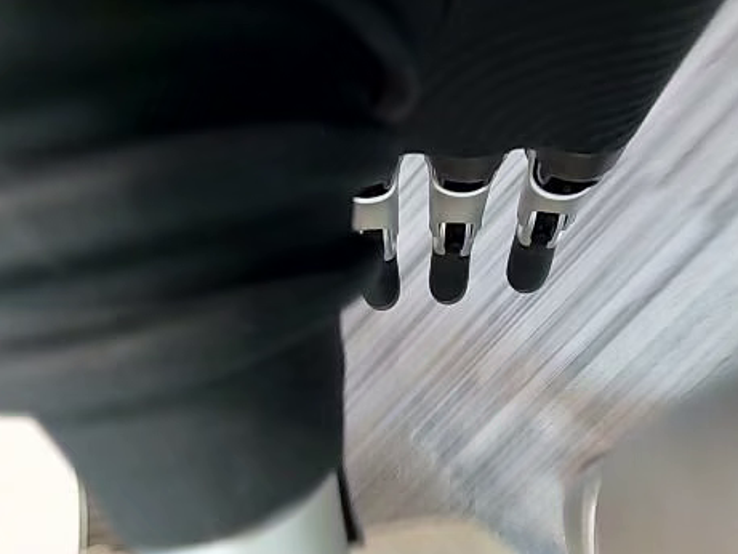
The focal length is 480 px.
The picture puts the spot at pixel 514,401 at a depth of 21.5 inches.
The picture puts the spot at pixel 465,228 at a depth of 6.2 inches.
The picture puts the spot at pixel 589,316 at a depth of 21.1 inches.
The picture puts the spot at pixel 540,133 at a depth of 3.2 inches.
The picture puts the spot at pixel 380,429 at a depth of 24.3 inches.
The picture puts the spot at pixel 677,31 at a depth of 2.6 inches.
